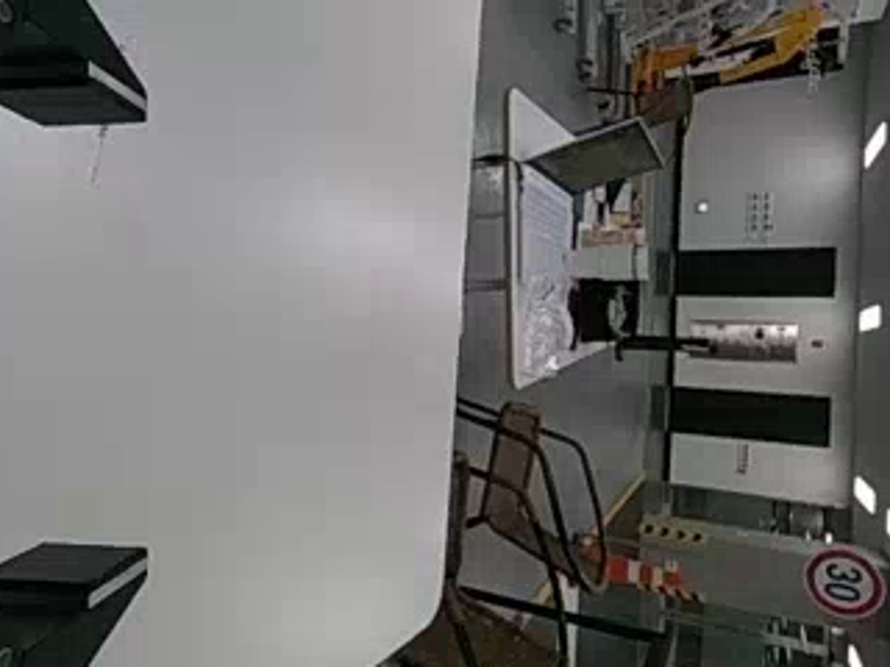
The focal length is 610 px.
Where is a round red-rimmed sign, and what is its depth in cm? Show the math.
Position in the image: (844, 579)
Edges: (822, 607), (867, 562)
Size in pixels = √((867 - 822)² + (607 - 562)²) = 64 px
Physical size ≈ 42.5 cm
Depth = focal length · physical size / size in pixels = 610 · 42.5 / 64 = 405.1 cm
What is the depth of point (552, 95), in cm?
376.3
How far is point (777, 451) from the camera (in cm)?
917.7
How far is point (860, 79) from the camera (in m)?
8.688
